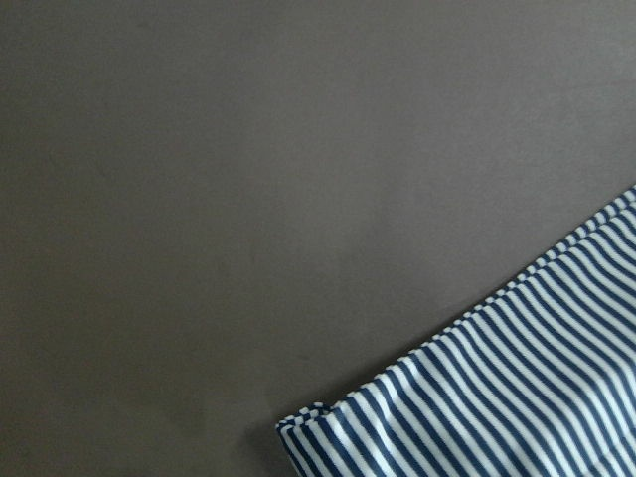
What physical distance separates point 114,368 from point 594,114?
0.24 meters

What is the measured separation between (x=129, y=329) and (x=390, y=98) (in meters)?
0.15

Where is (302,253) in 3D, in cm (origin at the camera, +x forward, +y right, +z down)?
(19.8, -0.7, 0.5)

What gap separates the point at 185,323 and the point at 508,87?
0.18m

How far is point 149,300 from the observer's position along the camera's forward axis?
7.38 inches

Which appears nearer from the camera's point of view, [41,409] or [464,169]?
[41,409]

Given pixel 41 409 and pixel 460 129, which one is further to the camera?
pixel 460 129

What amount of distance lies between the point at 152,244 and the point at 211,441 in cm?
8.3

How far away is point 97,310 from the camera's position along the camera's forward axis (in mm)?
185

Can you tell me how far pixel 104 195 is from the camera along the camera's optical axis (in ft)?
0.62

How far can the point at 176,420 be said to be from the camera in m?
0.18

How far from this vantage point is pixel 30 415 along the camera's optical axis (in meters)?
0.18

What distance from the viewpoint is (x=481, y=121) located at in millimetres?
217

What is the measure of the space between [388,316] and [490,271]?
0.05 meters

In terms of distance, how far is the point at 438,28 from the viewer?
0.720 feet

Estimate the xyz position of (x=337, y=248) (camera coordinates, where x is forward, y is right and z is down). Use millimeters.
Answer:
(200, 8, 3)

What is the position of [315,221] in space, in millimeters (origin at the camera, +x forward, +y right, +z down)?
(200, -1, -9)

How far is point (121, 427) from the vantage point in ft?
0.60

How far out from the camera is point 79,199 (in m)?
0.19

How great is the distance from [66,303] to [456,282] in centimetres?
16.4
